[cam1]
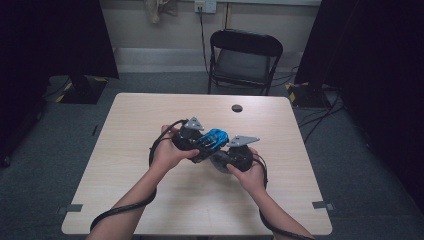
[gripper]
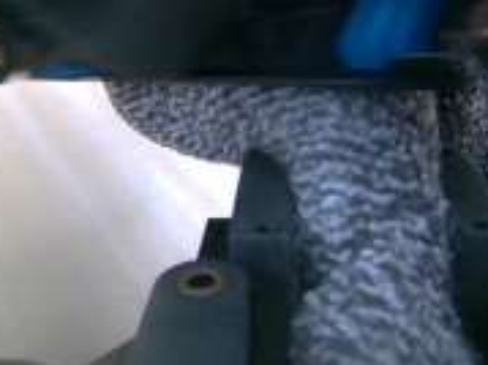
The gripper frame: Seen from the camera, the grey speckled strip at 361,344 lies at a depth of 0.071 metres.
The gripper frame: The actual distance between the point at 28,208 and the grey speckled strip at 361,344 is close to 0.166 metres.
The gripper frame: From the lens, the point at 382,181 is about 0.080 metres away.
